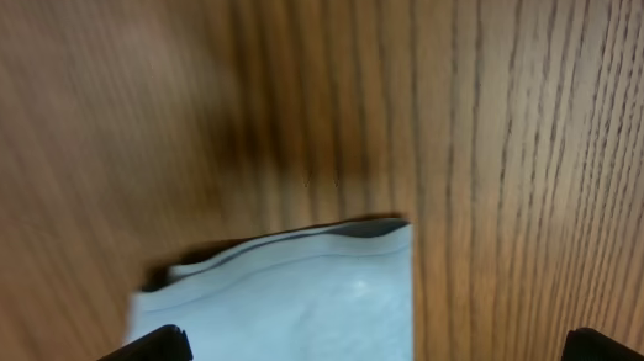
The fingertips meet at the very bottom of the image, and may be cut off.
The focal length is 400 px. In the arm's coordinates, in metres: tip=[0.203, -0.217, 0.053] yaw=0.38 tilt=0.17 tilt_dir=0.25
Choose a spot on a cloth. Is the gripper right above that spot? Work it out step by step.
Cloth: at (289, 308)
Where the gripper would land: (349, 229)
Offset right in the image: about -0.024 m
Offset up in the image: about -0.034 m
Image right, in the arm's axes = (cos(yaw), sin(yaw)) = (cos(0.38), sin(0.38)) = (0.929, 0.371)
Image up, in the arm's axes = (-sin(yaw), cos(yaw)) = (-0.371, 0.929)
Move = offset right * image right + offset up * image up = -0.024 * (0.929, 0.371) + (-0.034) * (-0.371, 0.929) = (-0.010, -0.040) m
Target = tip + move = (0.203, -0.217) + (-0.010, -0.040) = (0.193, -0.257) m
Length of the move = sqrt((-0.010)^2 + (-0.040)^2) = 0.041 m
Lined up (within 0.02 m)? 0.041 >= 0.02, so no
